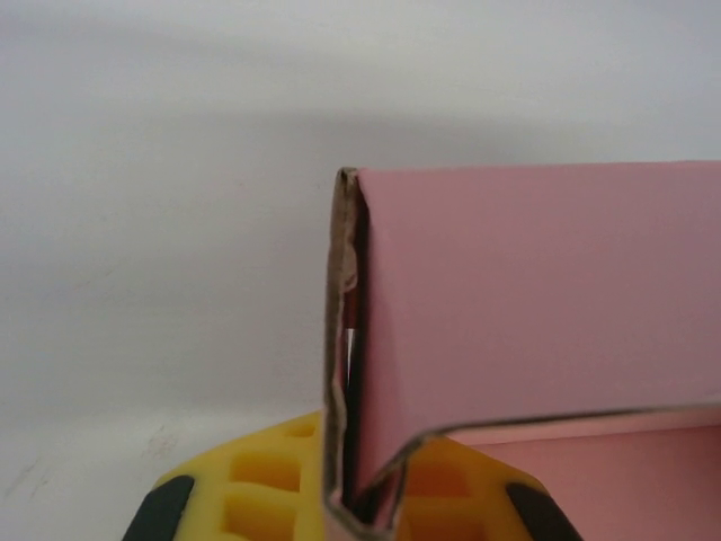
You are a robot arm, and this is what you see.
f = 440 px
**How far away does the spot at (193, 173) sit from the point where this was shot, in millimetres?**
about 226 mm

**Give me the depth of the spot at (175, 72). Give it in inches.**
about 9.7 in

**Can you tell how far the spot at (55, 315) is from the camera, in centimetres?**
about 18.8 cm

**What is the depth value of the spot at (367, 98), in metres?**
about 0.271 m

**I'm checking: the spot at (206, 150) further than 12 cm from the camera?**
yes

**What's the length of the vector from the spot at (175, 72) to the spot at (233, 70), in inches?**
about 1.3 in

